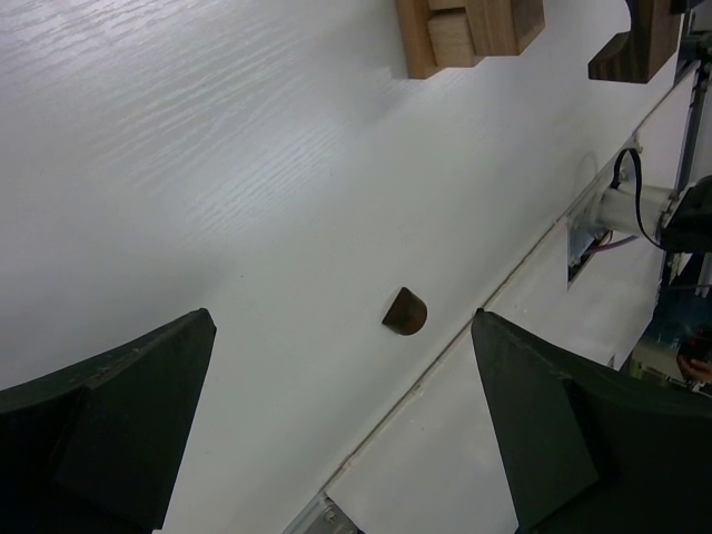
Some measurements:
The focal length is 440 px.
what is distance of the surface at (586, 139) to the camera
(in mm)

511 mm

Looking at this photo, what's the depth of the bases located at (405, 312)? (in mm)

355 mm

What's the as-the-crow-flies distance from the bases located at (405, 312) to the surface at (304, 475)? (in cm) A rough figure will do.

16 cm

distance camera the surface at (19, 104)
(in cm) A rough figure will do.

16 cm

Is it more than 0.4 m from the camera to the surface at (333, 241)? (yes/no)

no

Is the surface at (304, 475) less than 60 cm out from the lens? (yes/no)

yes

